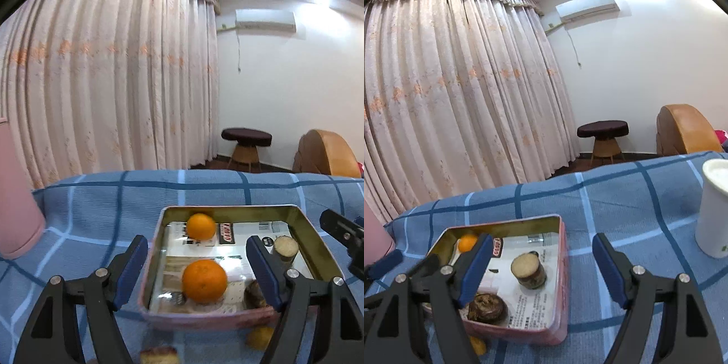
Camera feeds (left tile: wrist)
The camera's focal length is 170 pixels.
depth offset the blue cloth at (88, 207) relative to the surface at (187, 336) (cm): 15
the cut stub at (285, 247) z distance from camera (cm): 17
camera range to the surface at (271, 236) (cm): 22
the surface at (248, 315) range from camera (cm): 10
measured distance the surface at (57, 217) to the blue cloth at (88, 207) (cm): 9
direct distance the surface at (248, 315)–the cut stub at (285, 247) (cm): 10
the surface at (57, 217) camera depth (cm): 27
